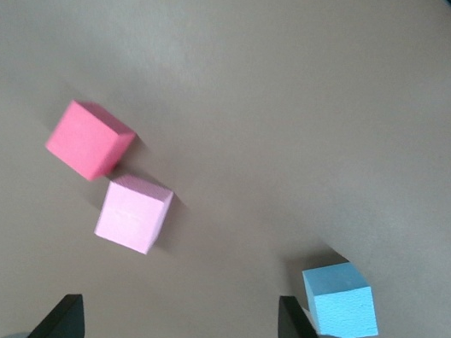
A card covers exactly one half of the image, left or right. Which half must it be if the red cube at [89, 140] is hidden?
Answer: Left
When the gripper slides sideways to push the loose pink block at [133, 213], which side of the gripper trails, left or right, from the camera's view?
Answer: Right
